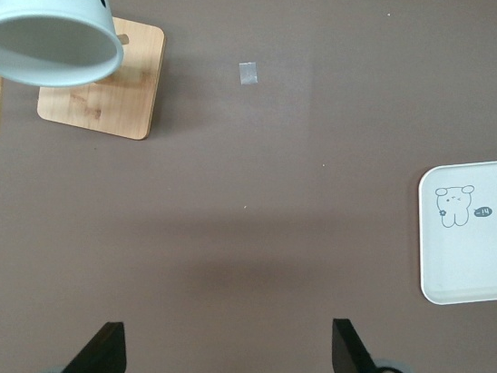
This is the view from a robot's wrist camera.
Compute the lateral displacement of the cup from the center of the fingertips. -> Left: 151 mm
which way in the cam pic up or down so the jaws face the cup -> Up
